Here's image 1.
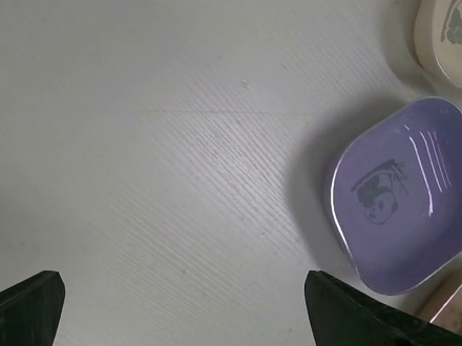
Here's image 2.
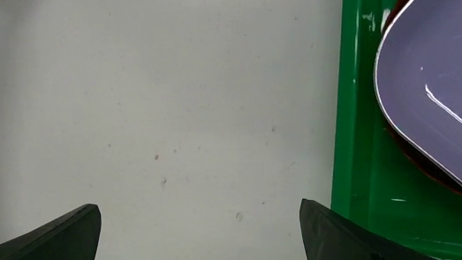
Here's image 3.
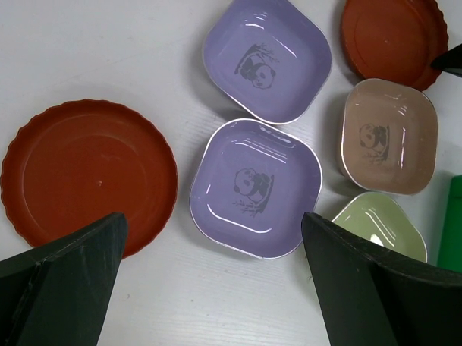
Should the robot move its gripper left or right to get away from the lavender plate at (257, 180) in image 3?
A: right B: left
B
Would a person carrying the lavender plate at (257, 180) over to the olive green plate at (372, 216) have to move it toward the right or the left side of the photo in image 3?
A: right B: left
A
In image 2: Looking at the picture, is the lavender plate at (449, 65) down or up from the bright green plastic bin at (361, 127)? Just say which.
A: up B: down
A
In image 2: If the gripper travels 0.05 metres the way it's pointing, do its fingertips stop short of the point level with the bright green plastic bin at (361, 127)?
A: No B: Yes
B
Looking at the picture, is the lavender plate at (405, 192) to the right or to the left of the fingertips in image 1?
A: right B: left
A
